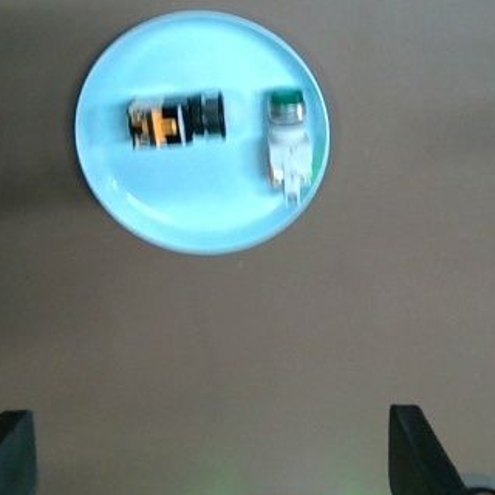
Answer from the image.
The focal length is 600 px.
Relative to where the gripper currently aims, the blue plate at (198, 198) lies 3.4 cm to the left and 3.1 cm up.
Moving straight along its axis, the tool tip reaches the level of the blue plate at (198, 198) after 31.1 cm.
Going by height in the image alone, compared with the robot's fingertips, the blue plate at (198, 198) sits higher.
